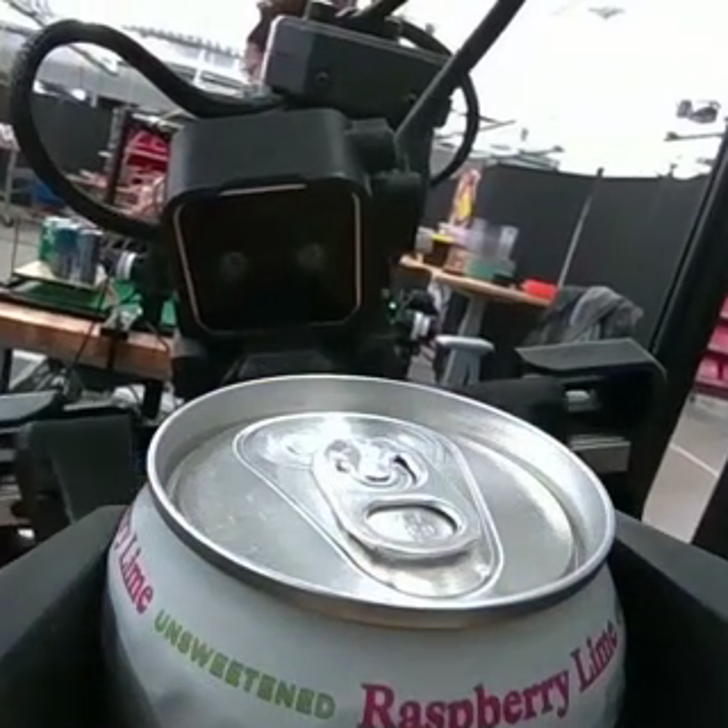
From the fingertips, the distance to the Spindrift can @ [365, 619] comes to 0.038m.
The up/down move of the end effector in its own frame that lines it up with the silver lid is 0.016m up.
